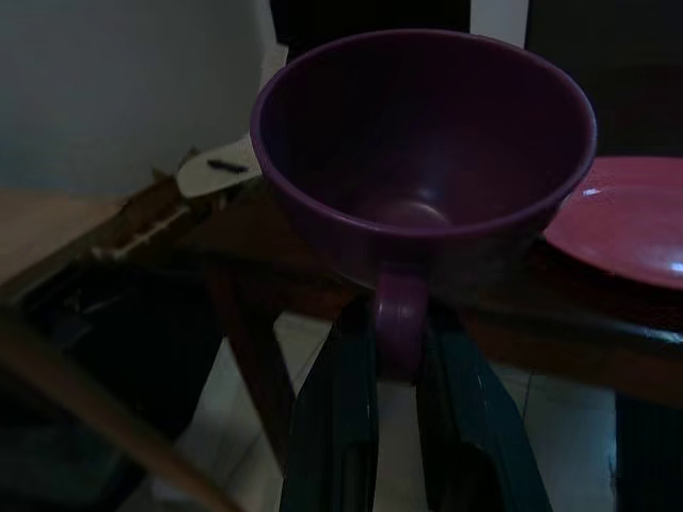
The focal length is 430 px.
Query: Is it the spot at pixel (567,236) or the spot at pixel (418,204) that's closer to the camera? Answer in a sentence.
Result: The closer one is the spot at pixel (418,204).
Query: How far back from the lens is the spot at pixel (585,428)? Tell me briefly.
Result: About 918 mm from the camera.
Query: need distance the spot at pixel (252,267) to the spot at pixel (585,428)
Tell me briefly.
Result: Somewhere around 895 mm.
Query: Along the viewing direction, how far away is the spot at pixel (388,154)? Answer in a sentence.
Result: It's about 171 mm away.
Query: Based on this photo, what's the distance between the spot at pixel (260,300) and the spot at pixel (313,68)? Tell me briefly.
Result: Roughly 280 mm in a straight line.
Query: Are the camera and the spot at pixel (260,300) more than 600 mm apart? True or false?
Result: false
